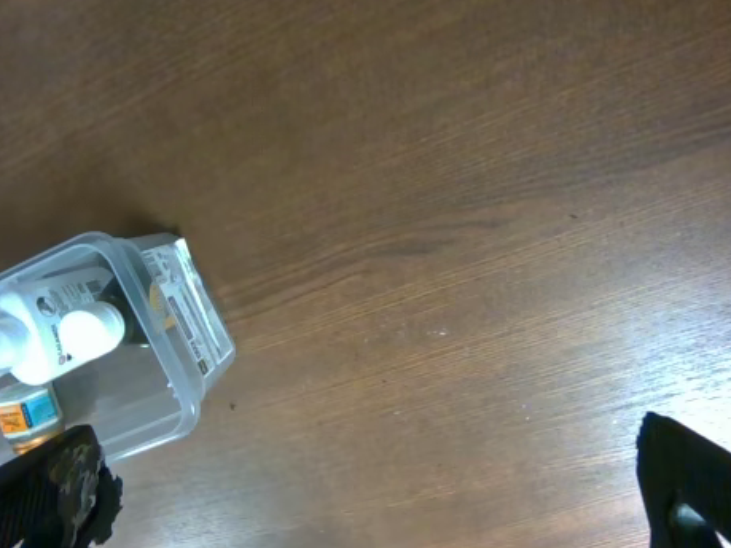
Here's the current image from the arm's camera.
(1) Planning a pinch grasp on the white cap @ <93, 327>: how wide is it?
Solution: It measures about 3.5 cm.
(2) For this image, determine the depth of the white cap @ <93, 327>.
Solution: Depth: 28.6 cm.
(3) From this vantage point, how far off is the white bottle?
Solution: That's 30.1 cm.
